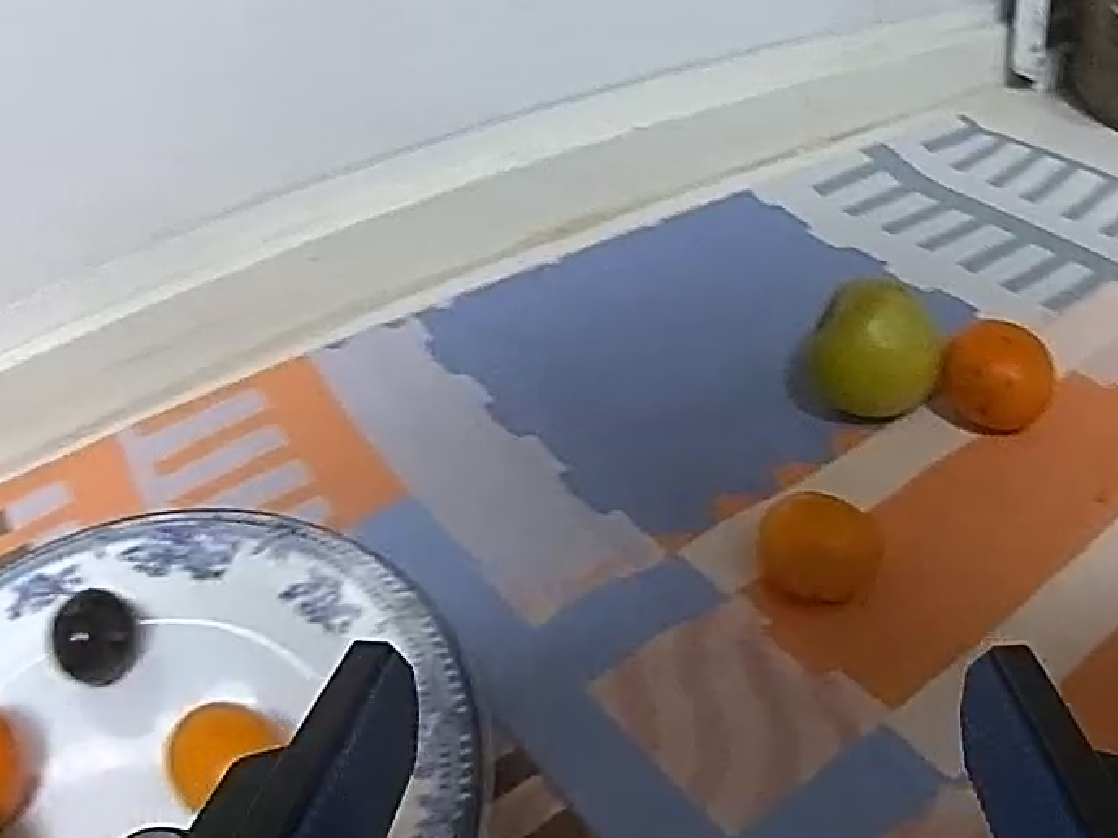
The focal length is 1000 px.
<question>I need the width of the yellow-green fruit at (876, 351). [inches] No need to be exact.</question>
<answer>Something like 2 inches.</answer>
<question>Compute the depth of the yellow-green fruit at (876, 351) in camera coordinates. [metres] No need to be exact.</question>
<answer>0.33 metres, roughly.</answer>
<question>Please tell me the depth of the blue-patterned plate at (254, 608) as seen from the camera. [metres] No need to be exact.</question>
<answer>Roughly 0.27 metres.</answer>
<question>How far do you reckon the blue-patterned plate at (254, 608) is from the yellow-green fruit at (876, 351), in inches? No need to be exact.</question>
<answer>8 inches</answer>
